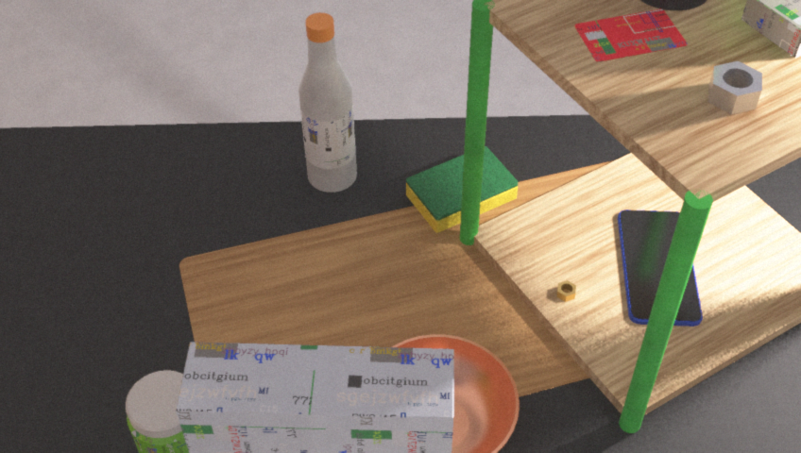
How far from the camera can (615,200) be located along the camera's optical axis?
120.5cm

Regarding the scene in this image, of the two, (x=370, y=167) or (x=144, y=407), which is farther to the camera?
(x=370, y=167)

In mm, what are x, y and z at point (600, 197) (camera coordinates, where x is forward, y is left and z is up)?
(1208, -235, 34)

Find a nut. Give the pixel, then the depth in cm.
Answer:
(569, 287), 111.4 cm

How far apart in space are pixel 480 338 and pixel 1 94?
1763 mm

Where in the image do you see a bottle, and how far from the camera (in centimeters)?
(327,110), 113.9 centimeters

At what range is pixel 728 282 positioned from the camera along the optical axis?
112.3 centimetres

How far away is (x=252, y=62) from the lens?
2524 mm

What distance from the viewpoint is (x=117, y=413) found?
103.7 cm

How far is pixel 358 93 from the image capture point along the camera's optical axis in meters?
2.444

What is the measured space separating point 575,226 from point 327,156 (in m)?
0.297

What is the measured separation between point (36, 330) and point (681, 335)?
0.686 m

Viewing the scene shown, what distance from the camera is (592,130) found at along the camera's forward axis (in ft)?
4.279

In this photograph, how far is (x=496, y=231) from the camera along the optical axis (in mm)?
1174

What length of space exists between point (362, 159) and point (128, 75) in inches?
54.98

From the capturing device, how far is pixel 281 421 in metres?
0.728

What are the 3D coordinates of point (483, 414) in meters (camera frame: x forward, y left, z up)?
(1.023, -0.082, -0.187)

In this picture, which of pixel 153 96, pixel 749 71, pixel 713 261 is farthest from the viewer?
pixel 153 96
